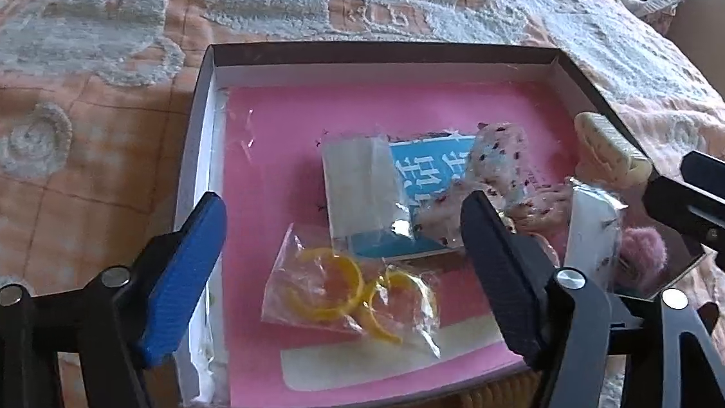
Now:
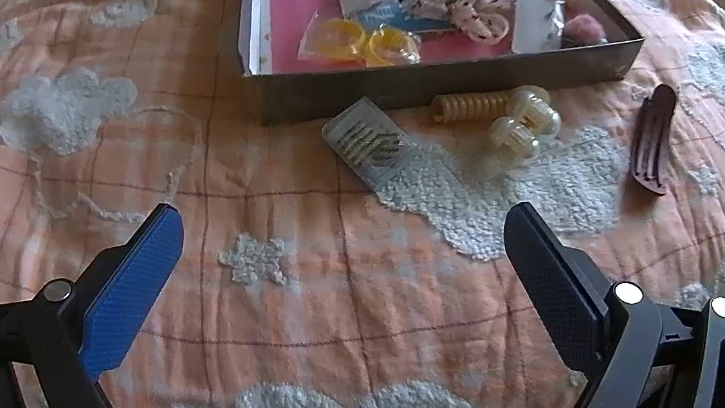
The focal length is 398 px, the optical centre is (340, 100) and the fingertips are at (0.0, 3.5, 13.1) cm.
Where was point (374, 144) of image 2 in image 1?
out of view
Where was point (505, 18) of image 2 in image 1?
[552, 232]
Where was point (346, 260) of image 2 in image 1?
out of view
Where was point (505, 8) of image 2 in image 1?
[558, 220]
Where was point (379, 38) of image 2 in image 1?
[384, 296]
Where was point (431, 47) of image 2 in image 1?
[453, 286]
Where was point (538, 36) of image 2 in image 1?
[592, 260]
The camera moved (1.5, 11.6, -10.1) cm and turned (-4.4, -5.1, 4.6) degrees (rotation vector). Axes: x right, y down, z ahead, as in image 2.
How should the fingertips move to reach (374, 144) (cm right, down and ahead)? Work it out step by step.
Match in image 1: out of view, so can't triangulate
Estimated depth ≈ 20.6 cm
Right of the camera = (x - centre x) · depth / focal length = (374 - 340) · 20.6 / 398 = 1.8 cm
Down from the camera = (y - centre y) · depth / focal length = (144 - 100) · 20.6 / 398 = 2.3 cm
From the fingertips = (right, down, depth) - fingertips = (1.8, 2.3, 20.6) - (0.0, 3.5, 13.1) = (1.8, -1.2, 7.5) cm
Would the fingertips close on that exact spot? no
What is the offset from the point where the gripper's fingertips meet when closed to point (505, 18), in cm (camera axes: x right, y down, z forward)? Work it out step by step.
Match in image 1: (552, 232)
Lens distortion: too large to triangulate
Estimated depth ≈ 28.9 cm
Right of the camera ≈ 13.0 cm
Down from the camera ≈ -6.4 cm
From the fingertips = (right, down, depth) - fingertips = (13.0, -6.4, 28.9) - (0.0, 3.5, 13.1) = (13.0, -9.9, 15.8) cm
Would the fingertips close on that exact spot? no
